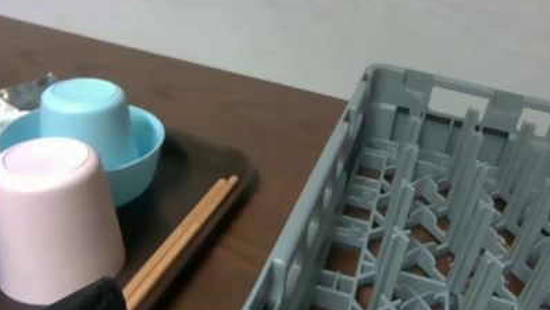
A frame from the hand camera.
In the real scene, the rack at 482,223 and point 217,243 are separated by 7.8 inches, point to point.
In the real scene, point 253,111 and point 535,243 are separated by 13.6 inches, point to point.
In the real scene, point 438,206 and point 127,184 are separated by 10.5 inches, point to point.
In the real scene, point 281,200 and point 236,223 are separated by 2.0 inches, point to point.
As for the rack at 482,223 and point 217,243, the farther away is point 217,243.
Of the pair point 253,111 and point 438,206, the one farther out is point 253,111.
